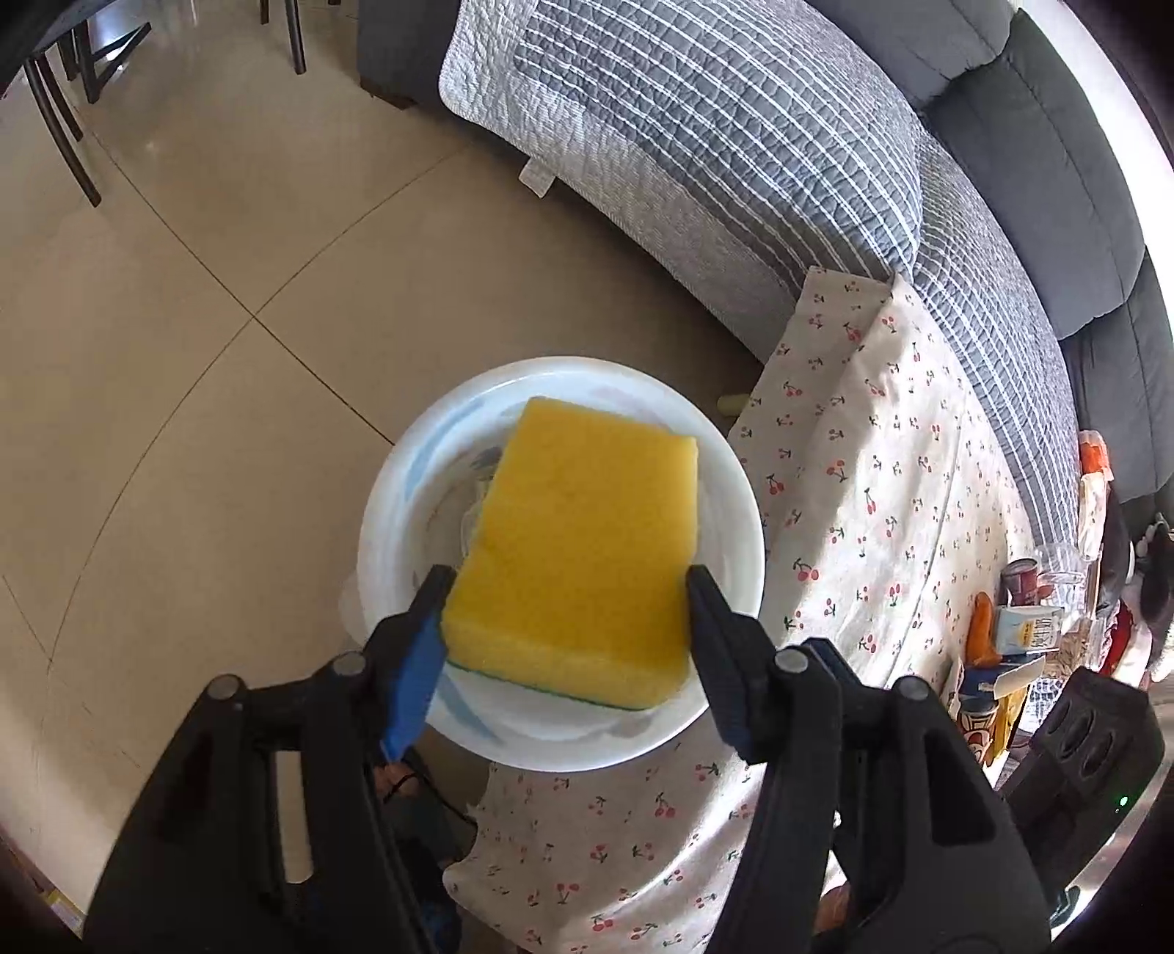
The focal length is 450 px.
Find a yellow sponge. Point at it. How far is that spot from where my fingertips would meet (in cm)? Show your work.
Where the fingertips would meet: at (567, 579), depth ≈ 13.1 cm
Yellow sponge: at (569, 591), depth ≈ 10.5 cm
Ahead = object depth − fingertip depth = 10.5 − 13.1 = -2.6 cm
Right of the fingertips ≈ 0.0 cm
Down from the fingertips ≈ -0.4 cm
Straight-line distance = √(ahead² + right² + down²) = √((-2.6)² + 0.0² + (-0.4)²) = 2.6 cm
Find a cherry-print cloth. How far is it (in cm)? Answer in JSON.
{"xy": [866, 445], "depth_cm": 24.5}
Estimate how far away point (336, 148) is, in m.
0.479
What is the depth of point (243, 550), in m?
0.389
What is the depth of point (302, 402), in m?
0.431
